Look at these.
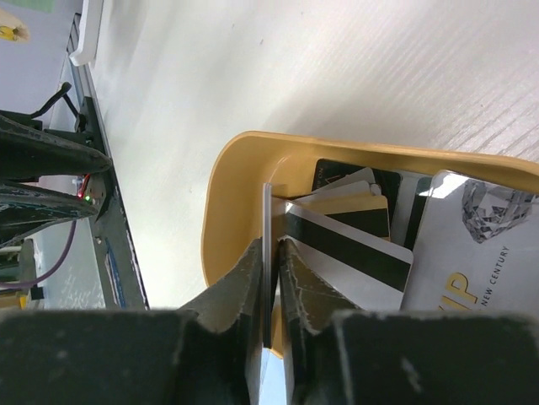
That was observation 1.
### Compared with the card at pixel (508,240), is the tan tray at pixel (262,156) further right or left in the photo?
left

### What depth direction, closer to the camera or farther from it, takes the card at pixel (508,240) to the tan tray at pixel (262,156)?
farther

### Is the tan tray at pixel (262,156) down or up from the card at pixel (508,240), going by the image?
up

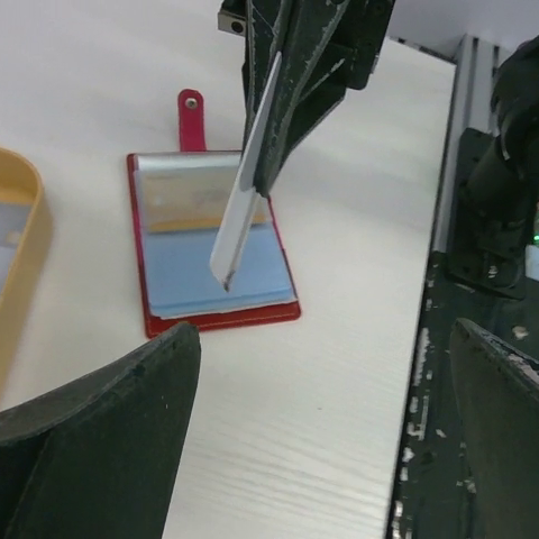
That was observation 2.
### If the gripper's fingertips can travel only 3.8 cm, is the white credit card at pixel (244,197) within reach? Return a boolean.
false

